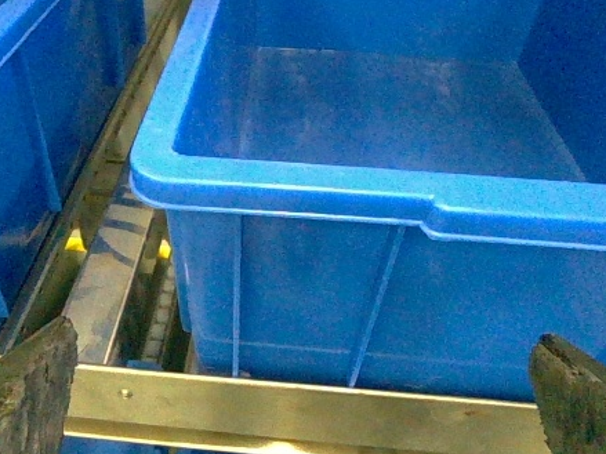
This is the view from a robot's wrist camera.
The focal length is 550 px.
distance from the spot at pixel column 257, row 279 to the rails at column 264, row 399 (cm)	8.3
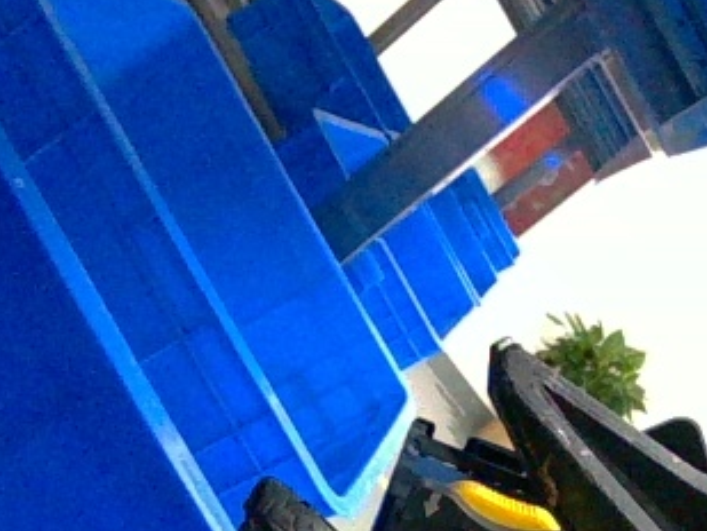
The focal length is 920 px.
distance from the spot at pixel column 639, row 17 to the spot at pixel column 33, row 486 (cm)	69.6
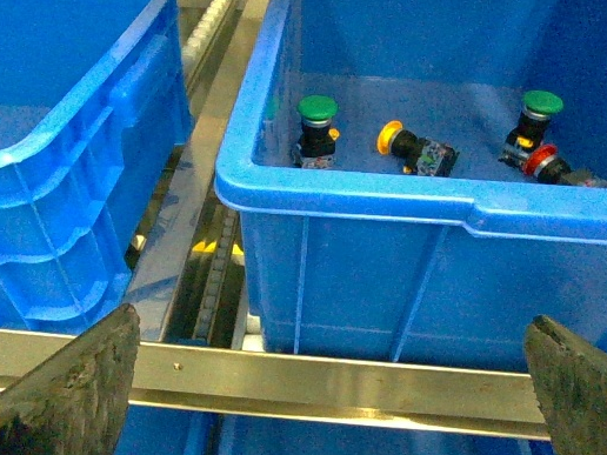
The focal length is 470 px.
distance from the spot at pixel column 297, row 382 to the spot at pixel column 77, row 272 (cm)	16.2
